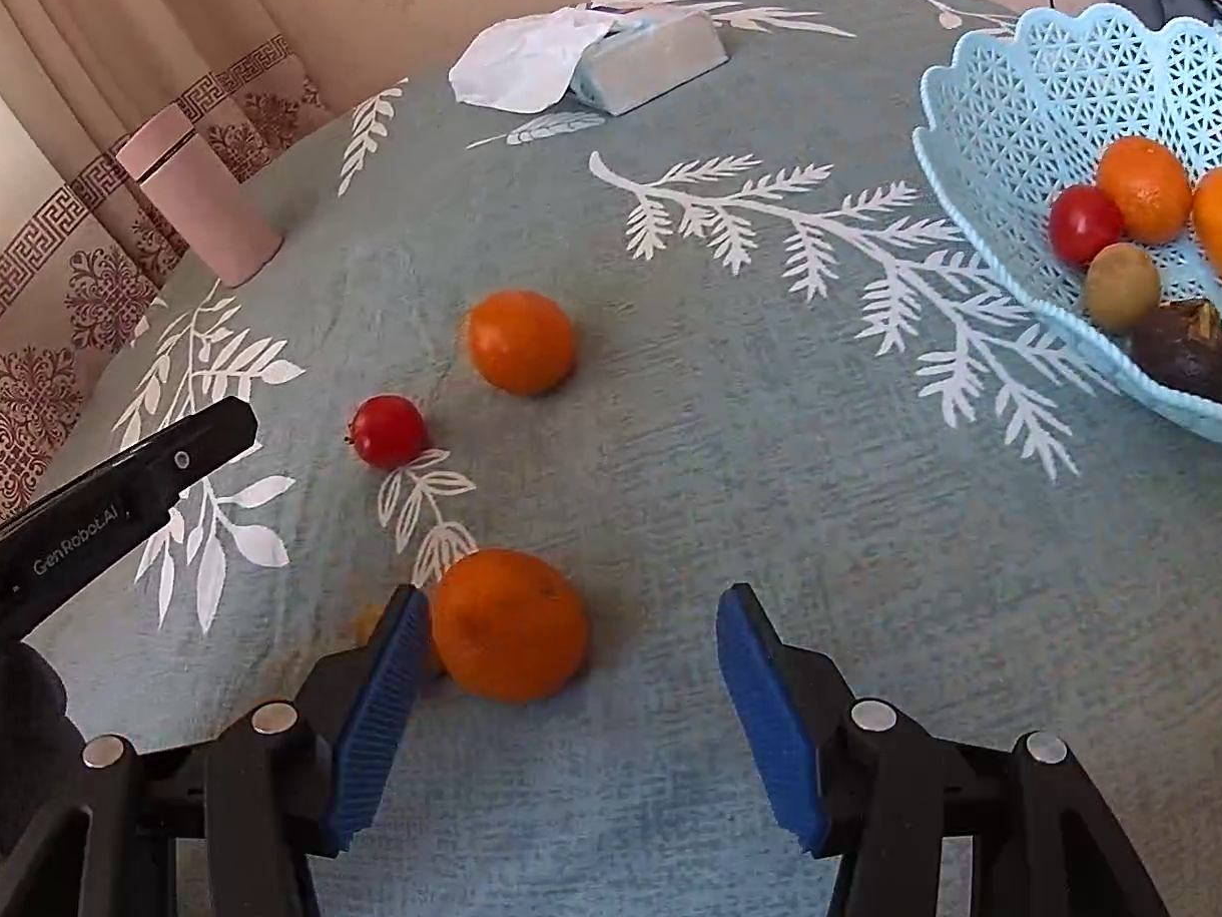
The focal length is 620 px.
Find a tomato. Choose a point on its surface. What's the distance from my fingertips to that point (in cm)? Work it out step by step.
Where the fingertips would meet: pixel (572, 615), depth ≈ 12.9 cm
Tomato: pixel (388, 429), depth ≈ 21.5 cm
Ahead = object depth - fingertip depth = 21.5 - 12.9 = 8.6 cm
Right of the fingertips ≈ -6.5 cm
Down from the fingertips ≈ -4.2 cm
Distance = √(ahead² + right² + down²) = √(8.6² + (-6.5)² + (-4.2)²) = 11.6 cm
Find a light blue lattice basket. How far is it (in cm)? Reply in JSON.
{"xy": [1027, 118], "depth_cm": 16.3}
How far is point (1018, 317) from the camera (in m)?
0.155
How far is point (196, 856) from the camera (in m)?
0.154
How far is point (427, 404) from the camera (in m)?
0.244
